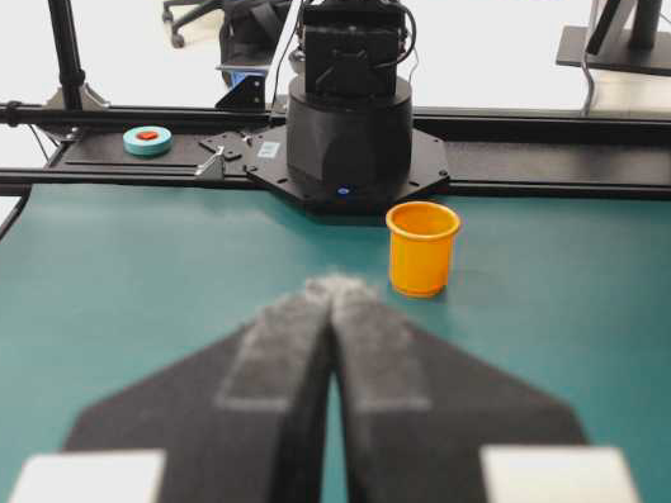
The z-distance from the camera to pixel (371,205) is 30 in.
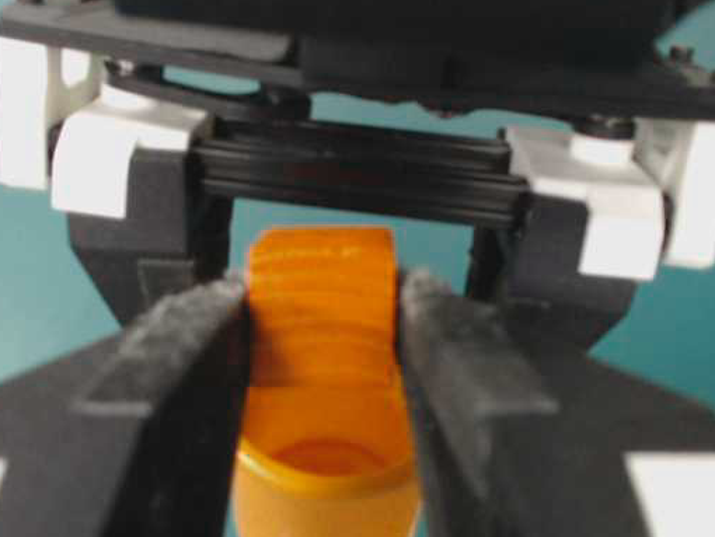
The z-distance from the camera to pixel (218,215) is 7 in.
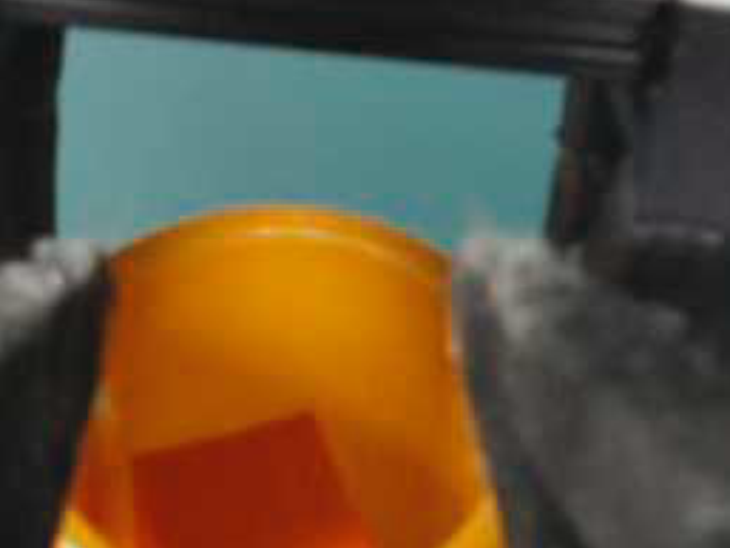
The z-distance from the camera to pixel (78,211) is 15 in.
